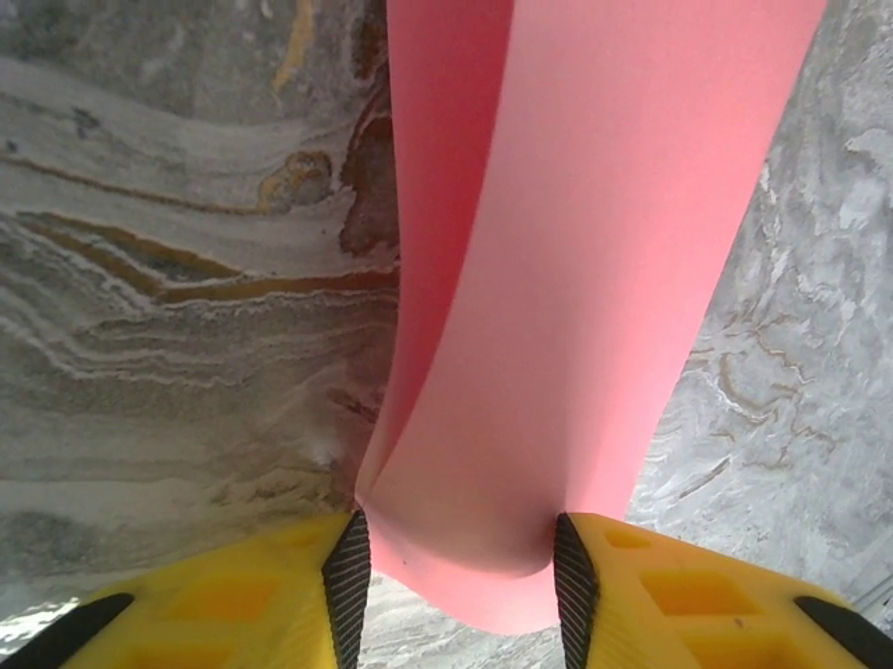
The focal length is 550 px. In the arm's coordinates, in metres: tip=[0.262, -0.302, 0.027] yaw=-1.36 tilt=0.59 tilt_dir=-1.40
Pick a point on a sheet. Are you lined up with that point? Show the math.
Sheet: pixel (600, 266)
Where the gripper would land: (428, 503)
Gap right in the image ≈ 0.036 m
Gap up in the image ≈ 0.039 m
Image right, in the arm's axes = (cos(yaw), sin(yaw)) = (cos(-1.36), sin(-1.36)) = (0.209, -0.978)
Image up, in the arm's axes = (-sin(yaw), cos(yaw)) = (0.978, 0.209)
Move = gap right × image right + gap up × image up = 0.036 × (0.209, -0.978) + 0.039 × (0.978, 0.209) = (0.046, -0.027) m
New position = tip + move = (0.262, -0.302) + (0.046, -0.027) = (0.308, -0.329) m
Length of the move = √(0.046² + (-0.027)²) = 0.053 m
Lined up (within 0.02 m)? 0.053 ≥ 0.02, so no
